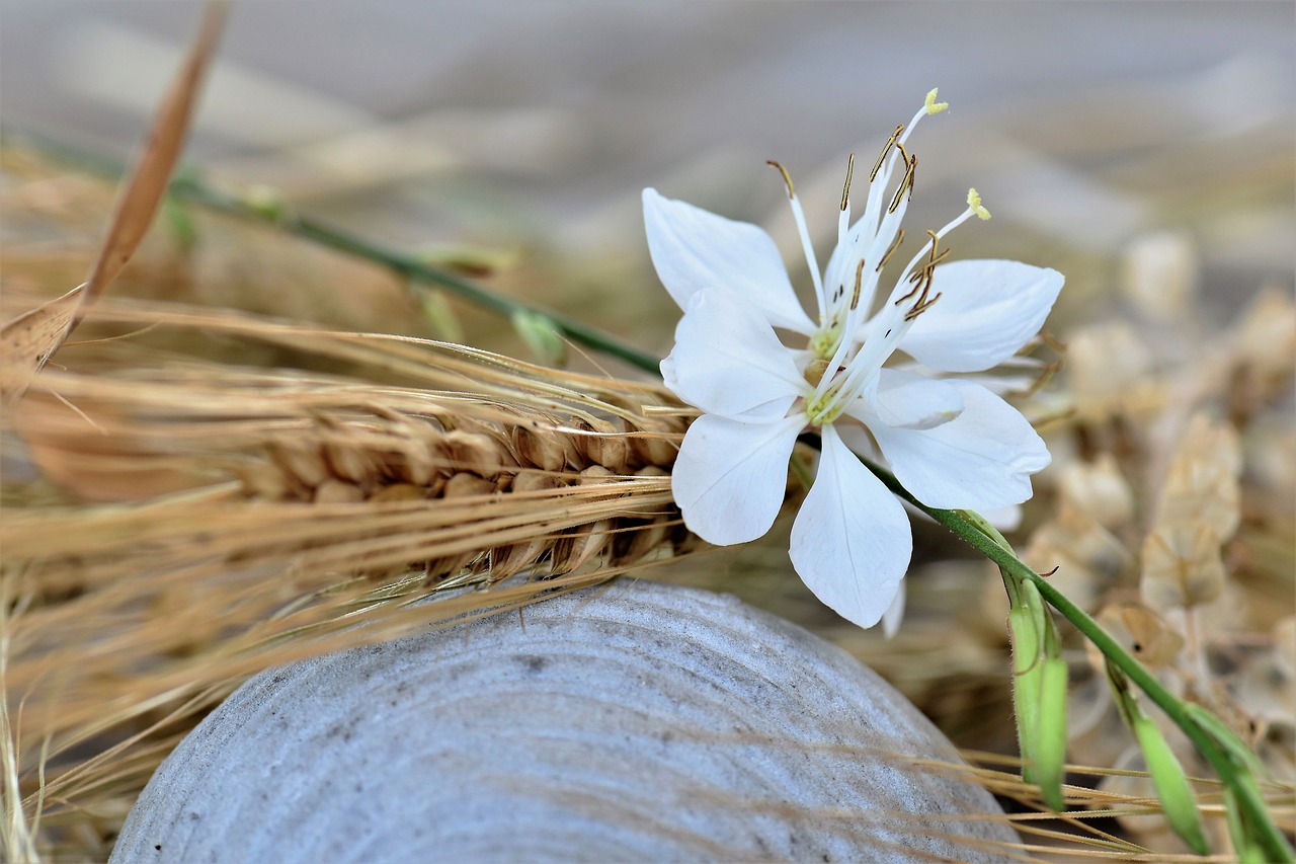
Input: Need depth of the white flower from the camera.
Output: 0.115m.
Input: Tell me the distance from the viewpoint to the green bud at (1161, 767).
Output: 0.100m.
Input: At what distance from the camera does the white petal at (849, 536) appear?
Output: 0.111m.
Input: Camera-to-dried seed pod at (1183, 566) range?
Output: 0.132m.
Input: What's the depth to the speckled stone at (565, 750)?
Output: 0.104m.
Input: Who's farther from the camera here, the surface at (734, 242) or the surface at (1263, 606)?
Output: The surface at (1263, 606).
